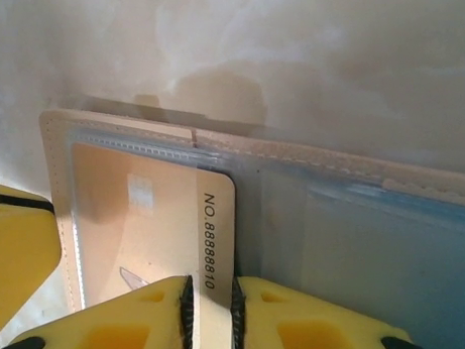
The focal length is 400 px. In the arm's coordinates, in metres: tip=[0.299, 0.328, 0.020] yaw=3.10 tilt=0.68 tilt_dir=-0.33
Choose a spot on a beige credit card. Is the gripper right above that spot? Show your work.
Beige credit card: pixel (154, 219)
Going straight down, the gripper lands at: (214, 295)
Error right in the image ~ -0.019 m
Error up in the image ~ 0.013 m
Image right, in the arm's axes = (cos(yaw), sin(yaw)) = (cos(3.10), sin(3.10)) = (-0.999, 0.042)
Image up, in the arm's axes = (-sin(yaw), cos(yaw)) = (-0.042, -0.999)
Move = error right * image right + error up * image up = -0.019 * (-0.999, 0.042) + 0.013 * (-0.042, -0.999) = (0.018, -0.014) m
Target = tip + move = (0.299, 0.328) + (0.018, -0.014) = (0.317, 0.314) m
Length of the move = sqrt(0.018**2 + (-0.014)**2) = 0.023 m
Lined up (within 0.02 m)? 0.023 >= 0.02, so no
